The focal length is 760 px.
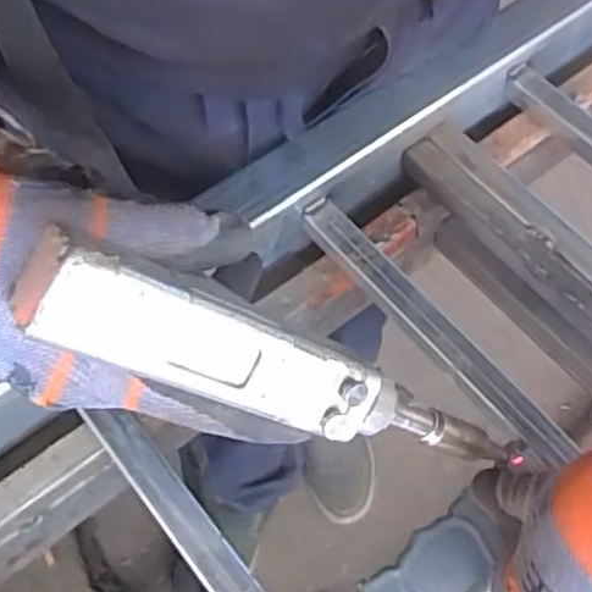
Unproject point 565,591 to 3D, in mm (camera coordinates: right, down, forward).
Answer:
(100, 109, 274)

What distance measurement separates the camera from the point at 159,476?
0.39 metres

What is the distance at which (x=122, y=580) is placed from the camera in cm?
105.8

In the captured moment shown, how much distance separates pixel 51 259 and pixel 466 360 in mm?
240

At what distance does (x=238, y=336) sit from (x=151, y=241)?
0.161ft

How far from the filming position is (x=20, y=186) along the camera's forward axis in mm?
283

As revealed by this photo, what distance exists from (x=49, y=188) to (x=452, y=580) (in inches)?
9.79

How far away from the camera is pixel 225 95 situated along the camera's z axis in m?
0.43

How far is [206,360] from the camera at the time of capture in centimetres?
27.3

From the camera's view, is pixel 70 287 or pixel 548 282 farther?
pixel 548 282

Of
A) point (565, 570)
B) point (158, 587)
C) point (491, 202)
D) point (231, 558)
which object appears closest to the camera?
point (565, 570)

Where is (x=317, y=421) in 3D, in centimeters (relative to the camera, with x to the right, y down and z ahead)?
(0.9, 4.9, 30.1)

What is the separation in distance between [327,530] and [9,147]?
0.97 m

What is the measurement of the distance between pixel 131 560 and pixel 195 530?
750mm

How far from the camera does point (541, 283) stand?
1.442ft

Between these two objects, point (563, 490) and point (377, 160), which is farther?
point (377, 160)

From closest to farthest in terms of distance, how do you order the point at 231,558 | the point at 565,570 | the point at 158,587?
the point at 565,570 < the point at 231,558 < the point at 158,587

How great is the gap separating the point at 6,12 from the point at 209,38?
124mm

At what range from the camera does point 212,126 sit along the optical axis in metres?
0.45

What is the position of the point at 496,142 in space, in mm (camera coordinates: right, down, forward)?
(140, -107, 518)

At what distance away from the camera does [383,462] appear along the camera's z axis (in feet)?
4.06

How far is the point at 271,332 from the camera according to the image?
283 mm
